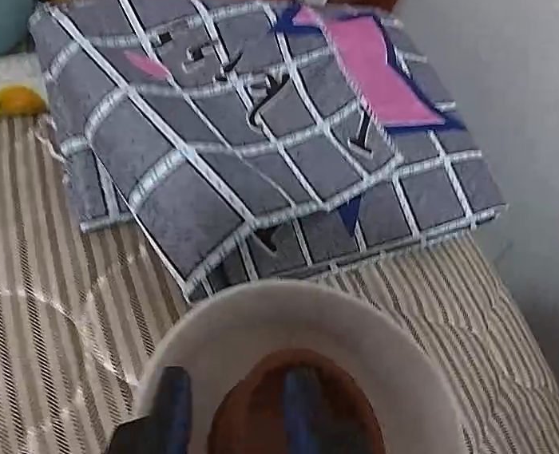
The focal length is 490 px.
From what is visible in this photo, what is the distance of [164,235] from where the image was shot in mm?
190

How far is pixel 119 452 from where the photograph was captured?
3.24 inches

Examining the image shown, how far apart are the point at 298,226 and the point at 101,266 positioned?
0.348 feet

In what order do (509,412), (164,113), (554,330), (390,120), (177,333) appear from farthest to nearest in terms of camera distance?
(554,330) > (390,120) > (509,412) > (164,113) > (177,333)

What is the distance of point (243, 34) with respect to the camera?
10.62 inches

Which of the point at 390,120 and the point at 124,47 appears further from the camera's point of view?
the point at 390,120

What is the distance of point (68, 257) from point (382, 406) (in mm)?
156

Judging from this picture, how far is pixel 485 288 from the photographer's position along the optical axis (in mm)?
313

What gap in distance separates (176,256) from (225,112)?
0.322ft

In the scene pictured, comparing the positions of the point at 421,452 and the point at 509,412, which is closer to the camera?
the point at 421,452

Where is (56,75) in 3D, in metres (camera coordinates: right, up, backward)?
(-0.108, 0.076, -0.216)

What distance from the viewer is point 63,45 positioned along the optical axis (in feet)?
0.703

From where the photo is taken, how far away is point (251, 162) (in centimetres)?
23.3

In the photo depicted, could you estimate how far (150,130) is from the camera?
19.7cm

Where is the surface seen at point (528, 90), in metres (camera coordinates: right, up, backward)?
(0.232, 0.128, -0.403)

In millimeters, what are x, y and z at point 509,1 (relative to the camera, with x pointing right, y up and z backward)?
(221, 214, -395)

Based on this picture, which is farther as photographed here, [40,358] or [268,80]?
[268,80]

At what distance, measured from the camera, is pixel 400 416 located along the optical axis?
0.592ft

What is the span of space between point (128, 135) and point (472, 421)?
0.749 ft

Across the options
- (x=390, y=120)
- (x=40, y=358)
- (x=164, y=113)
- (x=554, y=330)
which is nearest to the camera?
(x=40, y=358)

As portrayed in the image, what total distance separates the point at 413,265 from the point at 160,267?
0.156 meters

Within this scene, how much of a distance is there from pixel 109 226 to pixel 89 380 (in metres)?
0.082

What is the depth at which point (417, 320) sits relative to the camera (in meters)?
0.273
